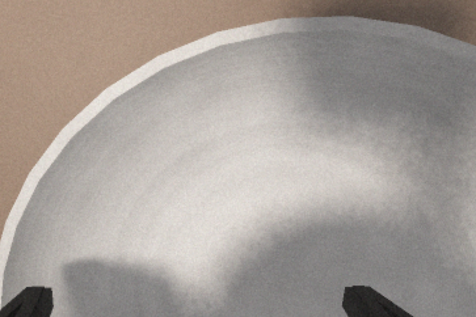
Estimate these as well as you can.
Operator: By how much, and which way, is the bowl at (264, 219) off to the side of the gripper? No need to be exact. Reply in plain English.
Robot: Looks like 23 mm to the right.
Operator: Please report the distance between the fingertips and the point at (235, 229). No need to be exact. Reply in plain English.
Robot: It measures 33 mm.
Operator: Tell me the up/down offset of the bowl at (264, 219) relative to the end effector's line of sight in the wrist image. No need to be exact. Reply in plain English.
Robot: Offset is 7 mm up.
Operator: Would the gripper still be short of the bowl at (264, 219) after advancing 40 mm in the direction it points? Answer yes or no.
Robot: No.
